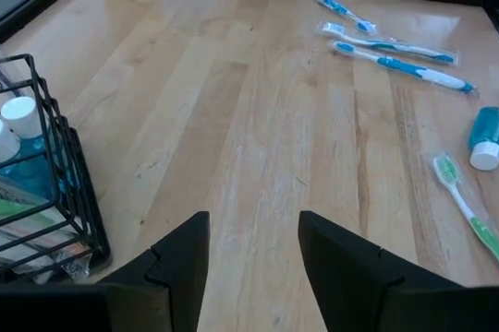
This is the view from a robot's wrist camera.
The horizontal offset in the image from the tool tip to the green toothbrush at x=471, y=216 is 215 mm to the right.
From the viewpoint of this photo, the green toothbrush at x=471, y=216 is 270 mm away.
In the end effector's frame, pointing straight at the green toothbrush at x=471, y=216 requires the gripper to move down.
